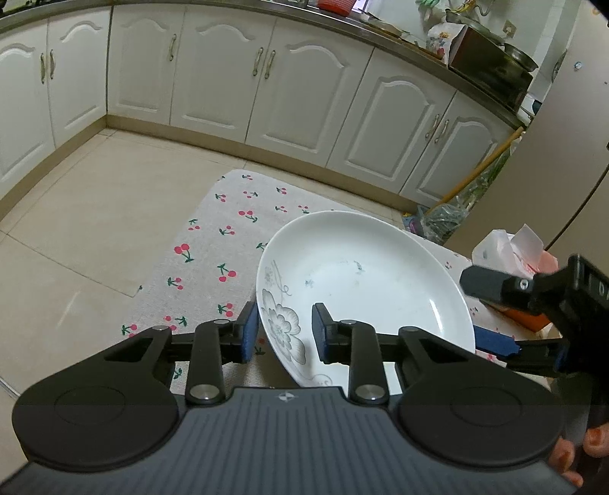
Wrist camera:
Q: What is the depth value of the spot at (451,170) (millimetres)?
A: About 1103 millimetres.
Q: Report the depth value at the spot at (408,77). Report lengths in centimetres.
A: About 87.2 centimetres.
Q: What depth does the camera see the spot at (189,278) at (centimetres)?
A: About 20.3 centimetres.
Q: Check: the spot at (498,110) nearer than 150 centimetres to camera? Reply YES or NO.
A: YES.
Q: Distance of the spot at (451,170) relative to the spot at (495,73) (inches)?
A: About 19.9 inches.
